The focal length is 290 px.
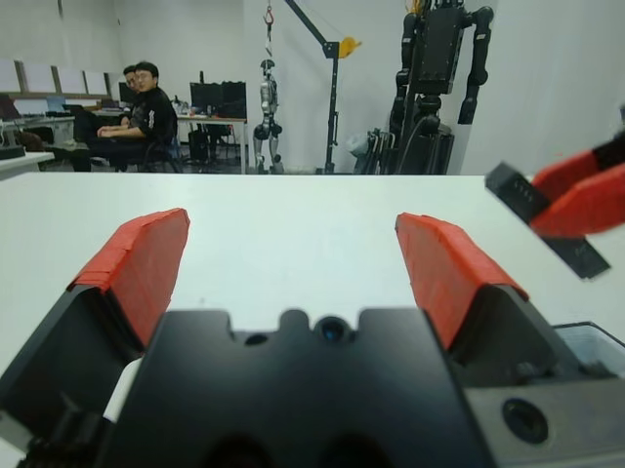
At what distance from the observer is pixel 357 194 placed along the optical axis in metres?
0.620

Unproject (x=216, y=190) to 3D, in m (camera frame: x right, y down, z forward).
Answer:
(-0.165, -0.117, 0.625)

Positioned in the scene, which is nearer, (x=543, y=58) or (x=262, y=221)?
(x=262, y=221)

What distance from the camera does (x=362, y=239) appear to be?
39.4 centimetres

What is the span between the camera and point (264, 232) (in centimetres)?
40.4

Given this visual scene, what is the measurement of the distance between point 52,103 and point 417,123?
385.2 cm

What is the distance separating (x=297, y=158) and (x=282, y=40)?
3.881ft

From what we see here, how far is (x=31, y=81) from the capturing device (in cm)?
306.7

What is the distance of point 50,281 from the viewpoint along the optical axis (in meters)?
0.272

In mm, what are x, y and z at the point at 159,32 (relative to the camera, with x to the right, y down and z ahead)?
(-1640, -2610, 3559)

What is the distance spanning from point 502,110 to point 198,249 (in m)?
3.148

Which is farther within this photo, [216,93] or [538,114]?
[216,93]

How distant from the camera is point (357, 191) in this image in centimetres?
64.0

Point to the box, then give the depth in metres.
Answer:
(595,341), 0.184 metres

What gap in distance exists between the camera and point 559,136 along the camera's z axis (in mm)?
2524

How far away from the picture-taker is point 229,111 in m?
3.465

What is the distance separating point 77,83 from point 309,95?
278.5 centimetres

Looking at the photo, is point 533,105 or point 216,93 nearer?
point 533,105
